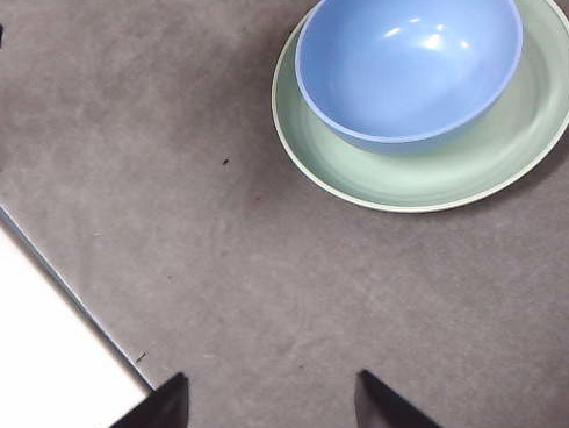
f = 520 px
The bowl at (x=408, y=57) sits 0.380 m from the camera.
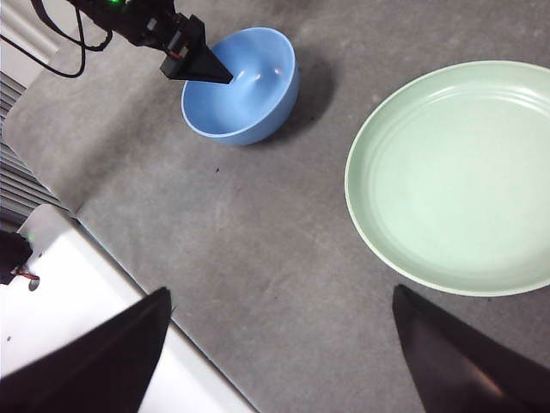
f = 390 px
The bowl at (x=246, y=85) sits 0.459 m from the camera.
